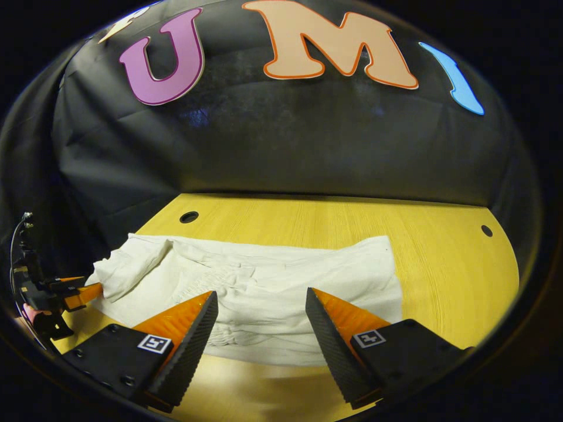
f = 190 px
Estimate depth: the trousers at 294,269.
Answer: Approx. 261 millimeters
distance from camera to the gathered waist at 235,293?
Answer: Approx. 222 millimeters
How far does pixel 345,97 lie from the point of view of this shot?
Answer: Approx. 306 millimeters
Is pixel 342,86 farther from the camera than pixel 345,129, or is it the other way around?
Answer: Pixel 345,129
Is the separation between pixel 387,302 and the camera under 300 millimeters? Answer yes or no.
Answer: Yes
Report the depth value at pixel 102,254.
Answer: Approx. 436 millimeters
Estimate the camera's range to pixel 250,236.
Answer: Approx. 388 millimeters
